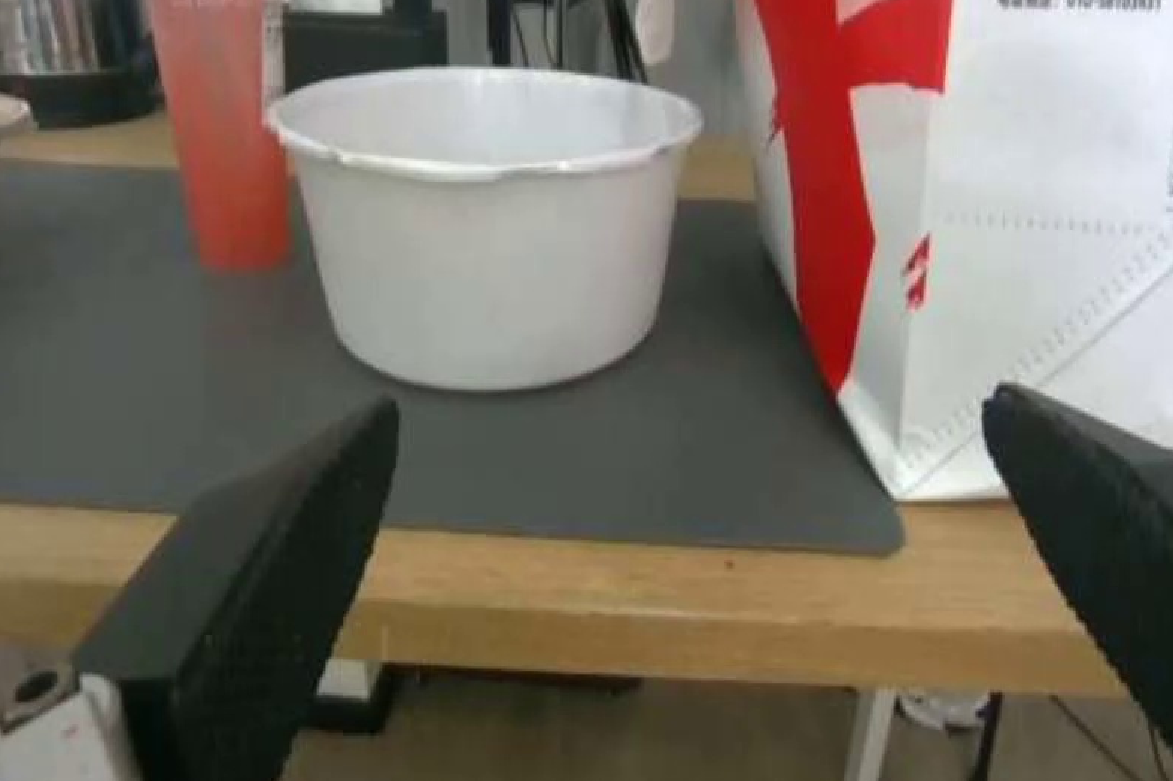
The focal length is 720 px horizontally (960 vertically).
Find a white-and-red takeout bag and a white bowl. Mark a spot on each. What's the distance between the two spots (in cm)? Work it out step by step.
White-and-red takeout bag: pixel (1044, 26), depth ≈ 26.5 cm
White bowl: pixel (492, 204), depth ≈ 31.3 cm
Gap in the image plane ≈ 21.7 cm
Depth gap = 31.3 - 26.5 = 4.8 cm
Straight-line distance = sqrt(gap in the image plane^2 + depth gap^2) = sqrt(21.7^2 + 4.8^2) = 22.2 cm
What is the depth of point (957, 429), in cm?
29.8
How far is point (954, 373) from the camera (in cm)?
29.4
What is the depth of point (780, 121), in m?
0.35
